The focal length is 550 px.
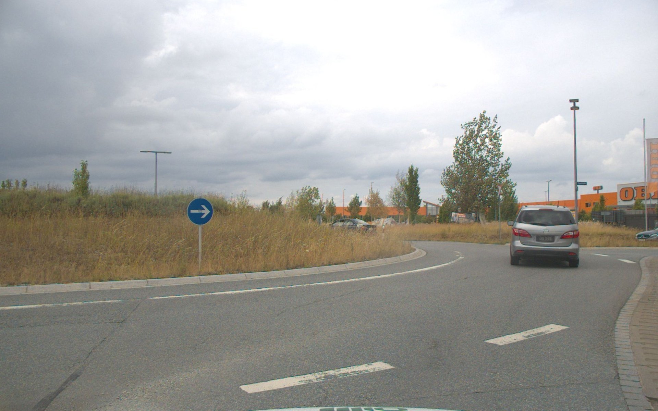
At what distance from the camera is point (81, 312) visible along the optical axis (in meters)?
7.81

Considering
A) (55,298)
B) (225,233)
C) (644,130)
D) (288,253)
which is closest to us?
(55,298)

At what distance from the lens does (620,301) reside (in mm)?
8716

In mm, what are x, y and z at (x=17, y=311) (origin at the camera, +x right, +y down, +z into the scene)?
(-4529, 1487, 7901)

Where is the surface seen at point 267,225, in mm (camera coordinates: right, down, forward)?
(-2372, 782, 19648)

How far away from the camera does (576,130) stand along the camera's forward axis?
1123 inches

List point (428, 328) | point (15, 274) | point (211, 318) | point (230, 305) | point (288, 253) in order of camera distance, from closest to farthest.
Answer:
point (428, 328)
point (211, 318)
point (230, 305)
point (15, 274)
point (288, 253)

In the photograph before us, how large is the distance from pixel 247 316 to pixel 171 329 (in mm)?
1135

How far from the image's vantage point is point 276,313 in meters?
7.73

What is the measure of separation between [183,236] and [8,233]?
14.2 feet

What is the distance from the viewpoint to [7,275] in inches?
419

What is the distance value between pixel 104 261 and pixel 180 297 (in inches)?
158

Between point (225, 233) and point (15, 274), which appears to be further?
point (225, 233)

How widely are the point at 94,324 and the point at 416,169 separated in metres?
54.6

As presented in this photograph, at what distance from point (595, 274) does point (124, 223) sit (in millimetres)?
12479

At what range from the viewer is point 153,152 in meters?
47.2

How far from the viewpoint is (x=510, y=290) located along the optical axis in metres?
9.97

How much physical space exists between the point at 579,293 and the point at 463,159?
4430 cm

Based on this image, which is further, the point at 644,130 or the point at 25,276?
the point at 644,130

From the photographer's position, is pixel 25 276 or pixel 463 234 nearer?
pixel 25 276

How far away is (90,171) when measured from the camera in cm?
2045

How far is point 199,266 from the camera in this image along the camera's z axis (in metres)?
12.1

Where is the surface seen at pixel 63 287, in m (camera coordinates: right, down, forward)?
(-4.80, 1.45, 9.81)
